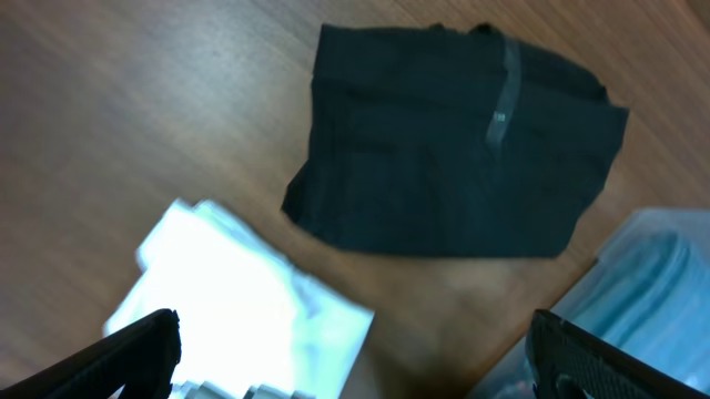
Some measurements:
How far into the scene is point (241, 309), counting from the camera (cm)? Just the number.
27.3
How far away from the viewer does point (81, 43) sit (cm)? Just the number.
25.7
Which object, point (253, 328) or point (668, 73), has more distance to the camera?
point (668, 73)
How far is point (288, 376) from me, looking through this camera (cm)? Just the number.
28.2
